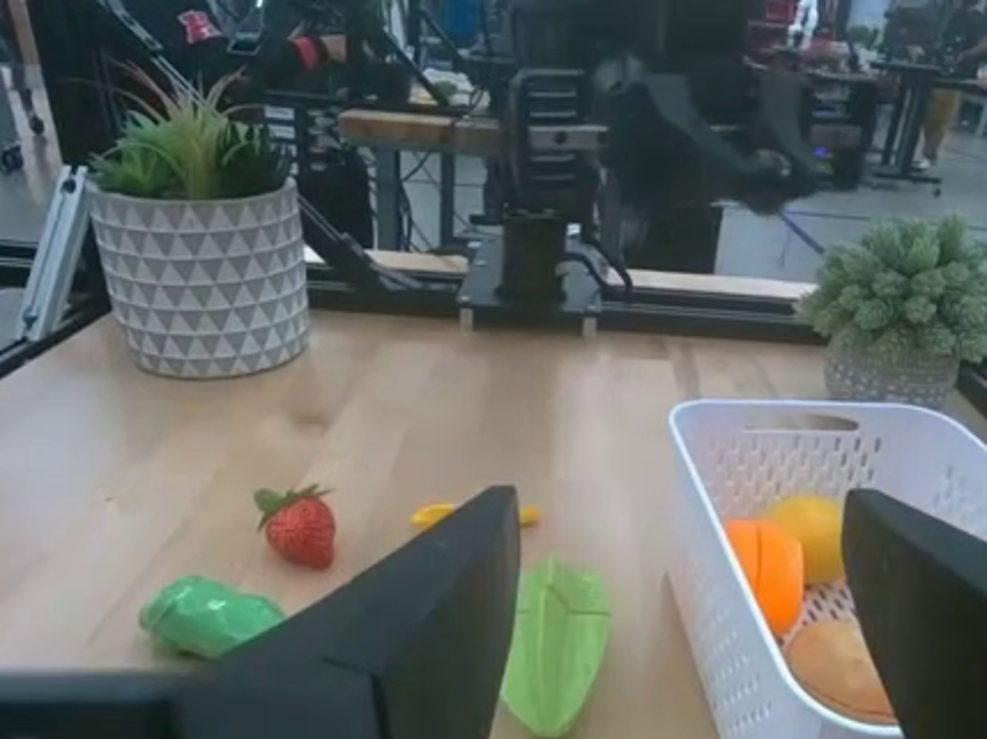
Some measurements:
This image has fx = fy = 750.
Input: To guide a person at the camera from the red toy strawberry at (295, 526) to the lemon at (808, 516), do I say go left or right?
Output: right
Input: After giving the photo a quarter turn to the right, is the gripper below or above the red toy strawberry at (295, 526)?
Output: below
Input: If this photo were turned upside down, would the lemon at (808, 516) show up to the right or left of the light-green plastic wedge at (562, 625)?
Output: left
